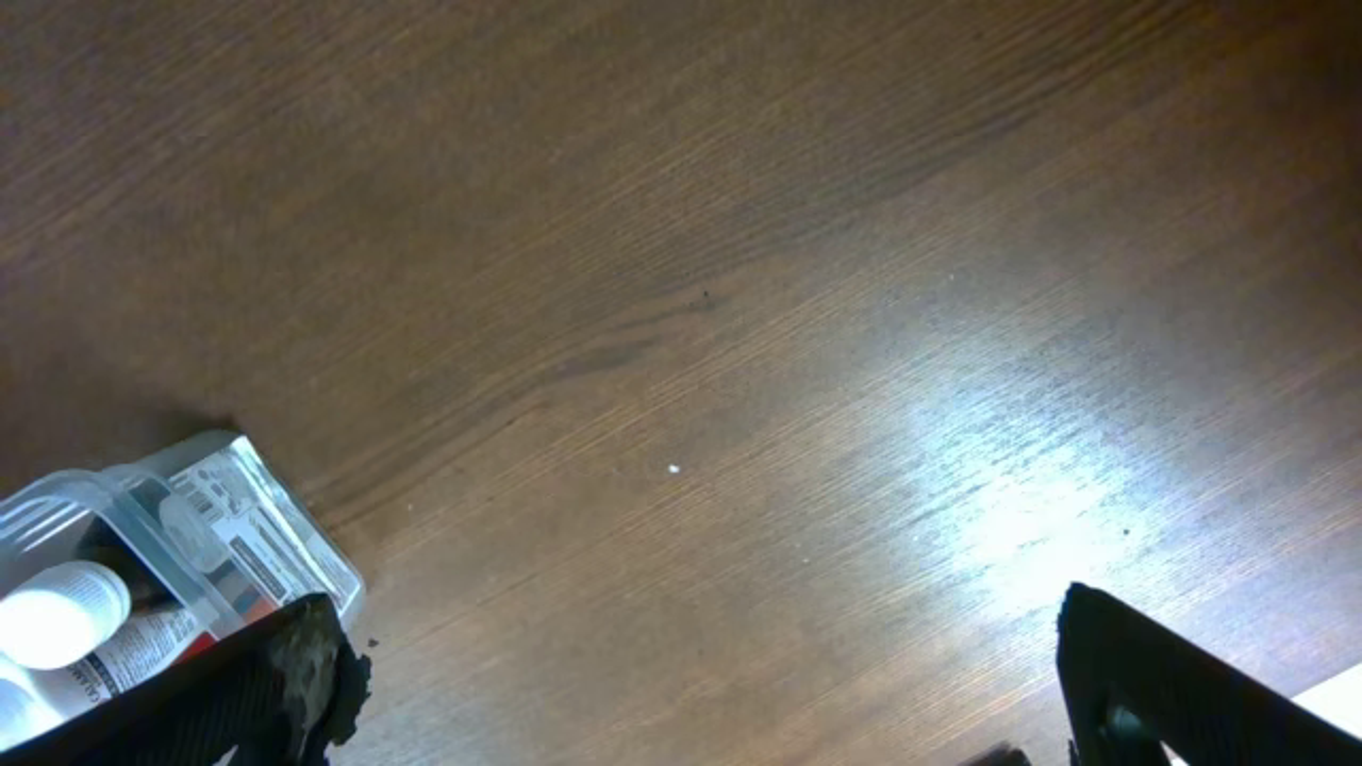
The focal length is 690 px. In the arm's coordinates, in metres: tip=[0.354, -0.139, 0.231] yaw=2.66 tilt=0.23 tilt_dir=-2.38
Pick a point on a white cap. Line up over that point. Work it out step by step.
White cap: pixel (64, 609)
Spot straight below the gripper: (640, 346)
Gap right in the image ≈ -0.188 m
Gap up in the image ≈ -0.066 m
Image right, in the arm's axes = (cos(yaw), sin(yaw)) = (cos(2.66), sin(2.66)) = (-0.886, 0.463)
Image up, in the arm's axes = (-sin(yaw), cos(yaw)) = (-0.463, -0.886)
Move = gap right × image right + gap up × image up = -0.188 × (-0.886, 0.463) + (-0.066) × (-0.463, -0.886) = (0.197, -0.029) m
Target = tip + move = (0.354, -0.139) + (0.197, -0.029) = (0.551, -0.168) m
Distance to move = √(0.197² + (-0.029)²) = 0.199 m
Lined up to begin with (within 0.02 m)? 0.199 ≥ 0.02, so no
